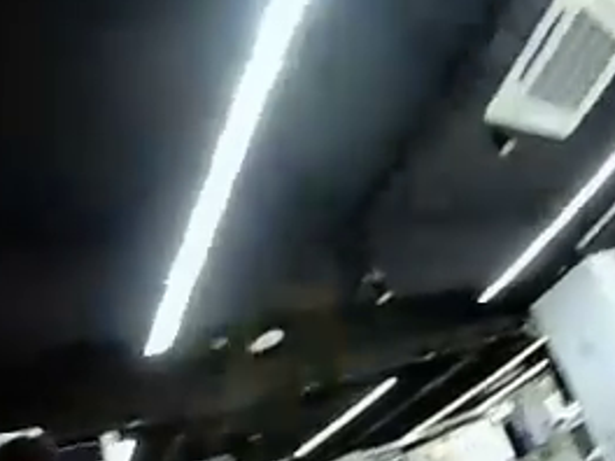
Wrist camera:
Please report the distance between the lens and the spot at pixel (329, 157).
~2.61 m
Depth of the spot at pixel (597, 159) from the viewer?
~3.61 m
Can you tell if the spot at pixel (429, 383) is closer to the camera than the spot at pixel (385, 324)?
Nope
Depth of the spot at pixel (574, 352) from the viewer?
~5.10 m
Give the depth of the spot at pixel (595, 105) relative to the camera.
~3.05 m
